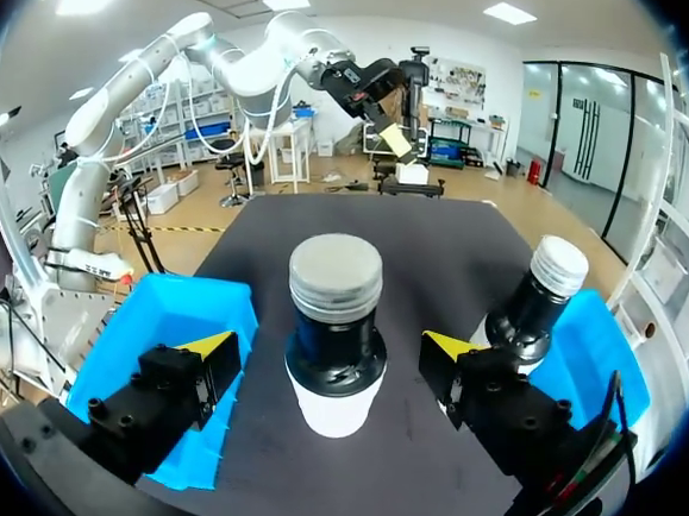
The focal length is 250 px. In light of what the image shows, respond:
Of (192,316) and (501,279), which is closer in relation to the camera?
(192,316)

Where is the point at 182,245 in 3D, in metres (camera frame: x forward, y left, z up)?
(1.735, 1.306, 0.090)

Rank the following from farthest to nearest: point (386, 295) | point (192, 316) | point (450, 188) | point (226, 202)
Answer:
point (450, 188)
point (226, 202)
point (386, 295)
point (192, 316)

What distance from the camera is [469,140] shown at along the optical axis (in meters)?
3.663

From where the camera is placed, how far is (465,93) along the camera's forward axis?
127.01 inches

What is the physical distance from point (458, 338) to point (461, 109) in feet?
14.612

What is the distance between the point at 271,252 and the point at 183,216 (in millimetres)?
2266

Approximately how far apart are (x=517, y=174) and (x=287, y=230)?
4.366 m

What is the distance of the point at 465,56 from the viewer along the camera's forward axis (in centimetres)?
280.2

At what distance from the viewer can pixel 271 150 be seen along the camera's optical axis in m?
2.581

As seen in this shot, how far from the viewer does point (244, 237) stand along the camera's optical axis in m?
0.474

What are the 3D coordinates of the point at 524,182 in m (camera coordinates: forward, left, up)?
(3.162, -2.897, 1.183)

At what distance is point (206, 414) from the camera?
0.223ft

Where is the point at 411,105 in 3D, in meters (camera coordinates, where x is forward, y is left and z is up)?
(1.987, -0.631, 1.426)

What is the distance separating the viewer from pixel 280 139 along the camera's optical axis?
2776 millimetres

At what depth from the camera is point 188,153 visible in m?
3.584

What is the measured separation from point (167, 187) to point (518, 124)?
5.662 m

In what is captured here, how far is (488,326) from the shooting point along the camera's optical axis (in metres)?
0.160

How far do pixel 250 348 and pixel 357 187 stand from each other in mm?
2557

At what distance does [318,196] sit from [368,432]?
0.542 metres

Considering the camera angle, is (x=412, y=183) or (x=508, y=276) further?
(x=412, y=183)

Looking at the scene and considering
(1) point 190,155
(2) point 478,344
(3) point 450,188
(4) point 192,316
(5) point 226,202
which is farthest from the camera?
(1) point 190,155

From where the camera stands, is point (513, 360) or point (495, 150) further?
point (495, 150)
